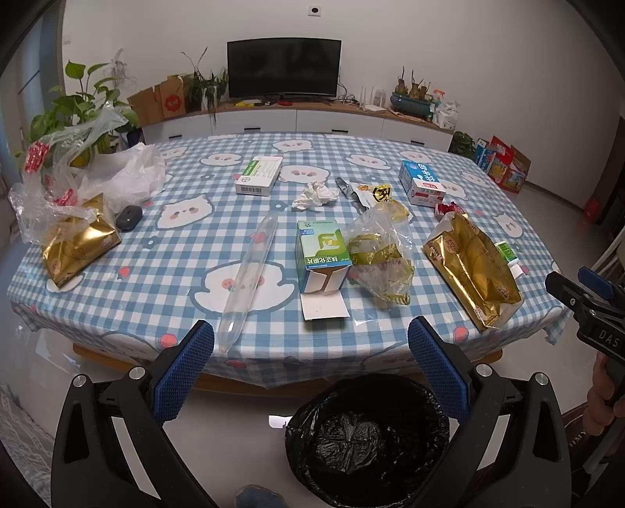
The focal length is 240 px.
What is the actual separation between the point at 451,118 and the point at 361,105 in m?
0.670

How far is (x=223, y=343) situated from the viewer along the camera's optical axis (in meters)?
0.228

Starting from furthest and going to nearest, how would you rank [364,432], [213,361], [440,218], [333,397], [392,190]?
1. [364,432]
2. [392,190]
3. [440,218]
4. [333,397]
5. [213,361]

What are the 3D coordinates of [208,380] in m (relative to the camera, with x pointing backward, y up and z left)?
(-0.455, -0.278, 0.229)

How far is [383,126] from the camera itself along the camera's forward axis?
139.1cm

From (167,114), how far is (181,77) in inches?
11.07

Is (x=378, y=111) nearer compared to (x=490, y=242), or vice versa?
(x=490, y=242)

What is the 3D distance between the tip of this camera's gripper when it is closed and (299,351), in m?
0.118

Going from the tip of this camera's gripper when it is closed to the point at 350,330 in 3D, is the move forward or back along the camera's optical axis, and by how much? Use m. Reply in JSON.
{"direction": "forward", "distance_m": 0.119}

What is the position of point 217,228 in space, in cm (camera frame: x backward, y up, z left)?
(-34.3, 4.3, 14.0)

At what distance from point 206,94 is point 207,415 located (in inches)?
65.58

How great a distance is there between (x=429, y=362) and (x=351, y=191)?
1.179ft

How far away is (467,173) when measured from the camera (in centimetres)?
57.5

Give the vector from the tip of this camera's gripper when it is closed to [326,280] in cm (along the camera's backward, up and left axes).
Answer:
(-12.7, 0.9, -1.8)

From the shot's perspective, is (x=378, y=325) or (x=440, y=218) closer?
(x=378, y=325)

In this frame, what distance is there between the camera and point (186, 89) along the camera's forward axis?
1117 millimetres

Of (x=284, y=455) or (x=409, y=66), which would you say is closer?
(x=284, y=455)

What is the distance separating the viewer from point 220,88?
4.006ft

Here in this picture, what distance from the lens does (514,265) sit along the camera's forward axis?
0.921ft

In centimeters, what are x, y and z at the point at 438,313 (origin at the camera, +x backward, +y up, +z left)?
(-26.5, -7.1, -16.0)

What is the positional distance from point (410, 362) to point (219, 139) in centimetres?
68.4

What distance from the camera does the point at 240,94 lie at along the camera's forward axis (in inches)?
51.60

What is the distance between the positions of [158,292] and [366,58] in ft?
5.851

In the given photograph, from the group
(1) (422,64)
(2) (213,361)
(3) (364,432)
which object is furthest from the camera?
(1) (422,64)

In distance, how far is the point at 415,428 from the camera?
0.380 m

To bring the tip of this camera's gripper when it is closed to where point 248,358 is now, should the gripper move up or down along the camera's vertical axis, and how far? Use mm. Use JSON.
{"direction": "down", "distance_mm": 70}

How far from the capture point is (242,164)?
0.483 metres
